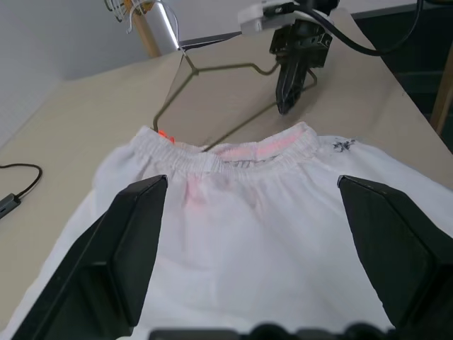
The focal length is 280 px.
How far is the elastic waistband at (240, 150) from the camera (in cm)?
34.2
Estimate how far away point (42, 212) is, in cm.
41.0
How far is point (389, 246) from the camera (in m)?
0.07
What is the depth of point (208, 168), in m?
0.33
